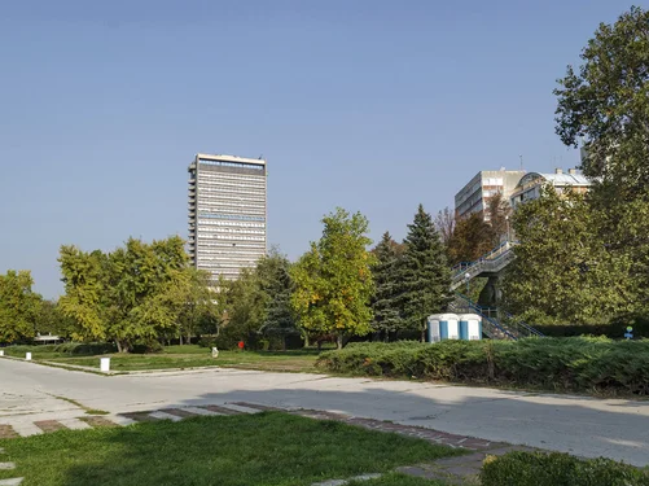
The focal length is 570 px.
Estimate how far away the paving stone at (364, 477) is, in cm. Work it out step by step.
Endpoints: (351, 480), (381, 474)
Actual size ~ 31.0 cm
Size in pixels = sqrt((381 - 351)**2 + (480 - 474)**2) = 31 px
Depth = focal length * actual size / size in pixels = 570 * 31.0 / 31 = 570.0 cm
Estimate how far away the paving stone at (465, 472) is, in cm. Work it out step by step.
Endpoints: (448, 473), (479, 470)
Actual size ~ 32.6 cm
Size in pixels = sqrt((479 - 448)**2 + (473 - 470)**2) = 31 px
Depth = focal length * actual size / size in pixels = 570 * 32.6 / 31 = 599.4 cm
